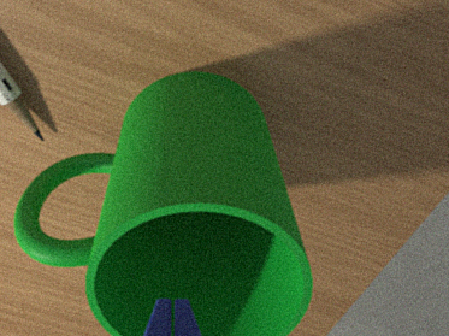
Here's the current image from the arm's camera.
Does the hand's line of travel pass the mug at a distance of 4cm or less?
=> No.
